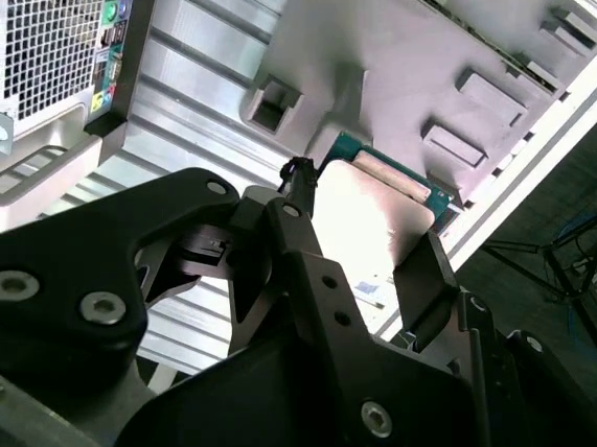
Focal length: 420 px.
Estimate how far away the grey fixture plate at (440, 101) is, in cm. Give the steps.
True size ~ 22.3 cm
Edges: (276, 30), (548, 107)
Size in the image = sqrt((548 - 276)**2 + (107 - 30)**2) = 283 px
Distance = focal length * true size / size in the image = 420 * 22.3 / 283 = 33.1 cm
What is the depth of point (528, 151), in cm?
36.2
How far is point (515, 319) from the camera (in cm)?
160.5
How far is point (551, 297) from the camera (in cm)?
152.0
